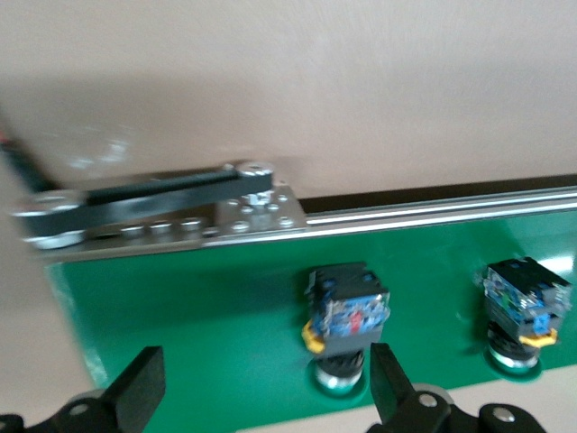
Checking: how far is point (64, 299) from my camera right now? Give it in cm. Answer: 17.9 cm.
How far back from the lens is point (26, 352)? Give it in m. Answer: 0.264 m.
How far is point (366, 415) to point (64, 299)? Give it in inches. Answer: 13.2 in.
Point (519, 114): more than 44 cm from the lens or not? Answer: No.
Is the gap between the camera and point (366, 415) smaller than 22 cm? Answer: No.
